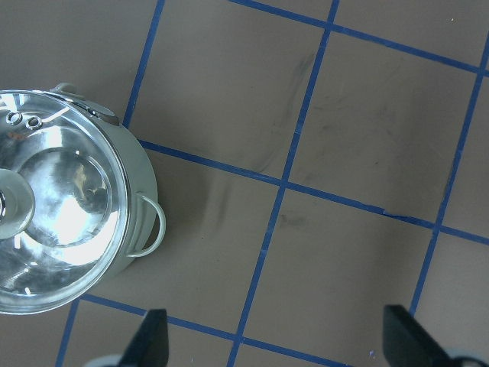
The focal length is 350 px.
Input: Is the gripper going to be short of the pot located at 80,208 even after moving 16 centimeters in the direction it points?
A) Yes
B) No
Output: A
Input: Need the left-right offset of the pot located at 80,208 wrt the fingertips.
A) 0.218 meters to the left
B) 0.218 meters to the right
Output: A
